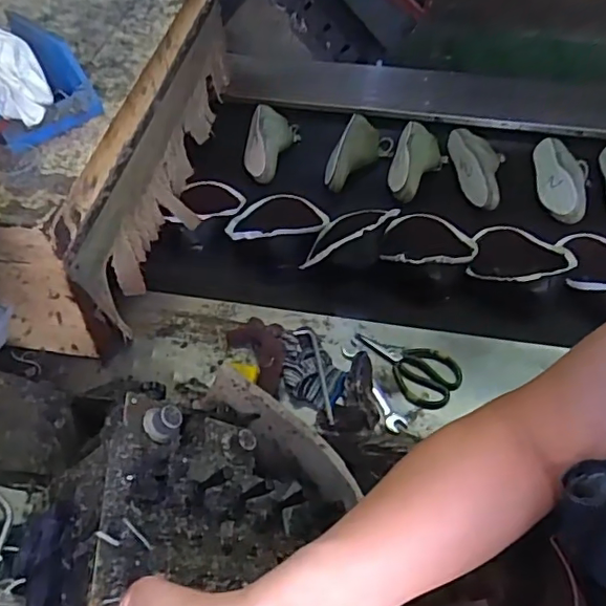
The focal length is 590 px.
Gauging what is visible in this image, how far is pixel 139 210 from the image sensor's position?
1.019m

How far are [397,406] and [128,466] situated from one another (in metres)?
0.412

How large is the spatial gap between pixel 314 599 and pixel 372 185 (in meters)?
1.017

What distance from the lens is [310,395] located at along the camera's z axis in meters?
0.915

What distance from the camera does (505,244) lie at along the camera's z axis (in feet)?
3.601

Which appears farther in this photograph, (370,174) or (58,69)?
(370,174)

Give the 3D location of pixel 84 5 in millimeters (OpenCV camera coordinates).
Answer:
(-412, -561, 1104)

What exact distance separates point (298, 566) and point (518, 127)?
1.165 meters

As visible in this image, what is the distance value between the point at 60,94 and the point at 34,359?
0.423 m

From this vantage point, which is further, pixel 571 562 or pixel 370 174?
pixel 370 174

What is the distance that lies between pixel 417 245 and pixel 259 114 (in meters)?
0.523

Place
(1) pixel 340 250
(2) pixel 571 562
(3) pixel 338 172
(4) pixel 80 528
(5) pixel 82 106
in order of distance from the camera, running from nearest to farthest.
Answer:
1. (2) pixel 571 562
2. (4) pixel 80 528
3. (5) pixel 82 106
4. (1) pixel 340 250
5. (3) pixel 338 172

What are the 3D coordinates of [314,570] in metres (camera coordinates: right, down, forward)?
(0.007, 0.164, 0.359)

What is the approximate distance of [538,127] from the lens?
4.156 ft

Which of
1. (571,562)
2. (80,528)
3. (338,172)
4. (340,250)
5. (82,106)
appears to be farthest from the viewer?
(338,172)

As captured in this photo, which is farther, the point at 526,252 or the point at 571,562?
the point at 526,252

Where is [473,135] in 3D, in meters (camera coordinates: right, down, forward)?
(0.373, -0.366, 1.281)

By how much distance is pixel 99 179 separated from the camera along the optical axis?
86.4cm

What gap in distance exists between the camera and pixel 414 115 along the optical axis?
1.342 m

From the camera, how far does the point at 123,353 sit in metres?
0.974

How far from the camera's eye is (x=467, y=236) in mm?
1130

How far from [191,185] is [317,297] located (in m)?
0.417

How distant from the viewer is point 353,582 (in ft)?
1.205
